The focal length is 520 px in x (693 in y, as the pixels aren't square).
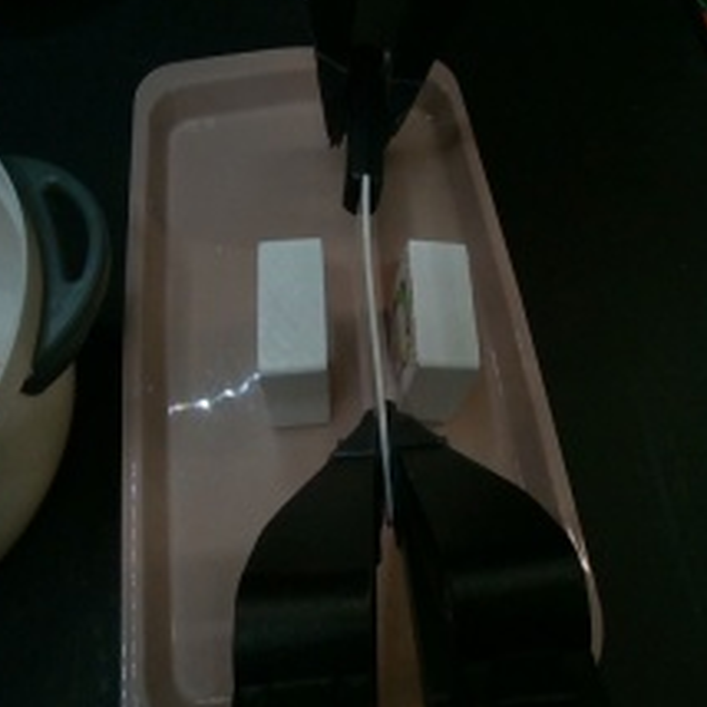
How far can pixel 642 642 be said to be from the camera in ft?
0.650

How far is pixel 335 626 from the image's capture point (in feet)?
0.228

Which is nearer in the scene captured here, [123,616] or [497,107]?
[123,616]

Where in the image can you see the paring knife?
(374, 318)

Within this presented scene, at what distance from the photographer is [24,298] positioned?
0.539 feet

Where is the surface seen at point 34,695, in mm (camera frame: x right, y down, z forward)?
(-111, 89, 184)

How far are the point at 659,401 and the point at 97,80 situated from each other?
0.318 meters

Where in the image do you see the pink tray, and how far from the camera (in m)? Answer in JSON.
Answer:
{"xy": [196, 583], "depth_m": 0.199}

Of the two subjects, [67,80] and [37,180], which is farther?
[67,80]

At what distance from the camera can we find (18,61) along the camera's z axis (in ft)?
0.944

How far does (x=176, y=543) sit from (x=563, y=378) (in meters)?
0.176

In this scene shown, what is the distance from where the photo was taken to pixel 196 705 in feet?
0.604

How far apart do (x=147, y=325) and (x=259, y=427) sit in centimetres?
6.2

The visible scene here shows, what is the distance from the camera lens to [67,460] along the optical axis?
21.3cm

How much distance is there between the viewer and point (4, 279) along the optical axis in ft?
0.659

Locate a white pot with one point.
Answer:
(11,285)

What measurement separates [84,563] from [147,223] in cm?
11.5

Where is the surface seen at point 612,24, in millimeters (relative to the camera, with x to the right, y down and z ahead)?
(178, -170, 345)

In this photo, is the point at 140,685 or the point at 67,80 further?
the point at 67,80

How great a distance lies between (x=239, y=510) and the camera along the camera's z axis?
0.209 metres
